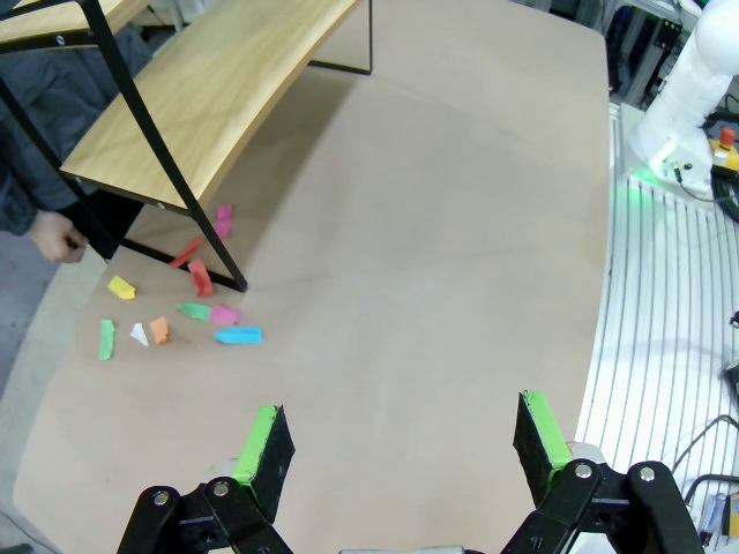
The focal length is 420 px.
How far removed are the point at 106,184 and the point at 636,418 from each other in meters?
0.739

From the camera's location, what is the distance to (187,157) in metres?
0.337

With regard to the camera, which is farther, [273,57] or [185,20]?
[185,20]

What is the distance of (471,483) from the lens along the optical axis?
0.376 m

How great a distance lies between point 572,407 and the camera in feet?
1.322

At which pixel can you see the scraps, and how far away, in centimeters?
(191,312), 44.9 centimeters

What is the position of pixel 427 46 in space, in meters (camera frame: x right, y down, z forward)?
(0.094, -0.417, 0.651)

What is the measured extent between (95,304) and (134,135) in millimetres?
233

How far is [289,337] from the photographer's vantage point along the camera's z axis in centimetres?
43.8

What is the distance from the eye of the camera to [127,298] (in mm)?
455

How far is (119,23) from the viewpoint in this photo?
16.9cm

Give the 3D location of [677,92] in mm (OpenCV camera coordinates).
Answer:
(563, -356, 573)

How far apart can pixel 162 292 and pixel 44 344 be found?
4.803ft

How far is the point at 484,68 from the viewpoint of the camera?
0.627 metres

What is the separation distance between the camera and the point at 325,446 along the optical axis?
392 mm

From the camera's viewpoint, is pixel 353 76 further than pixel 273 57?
Yes

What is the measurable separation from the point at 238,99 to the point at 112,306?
296 mm
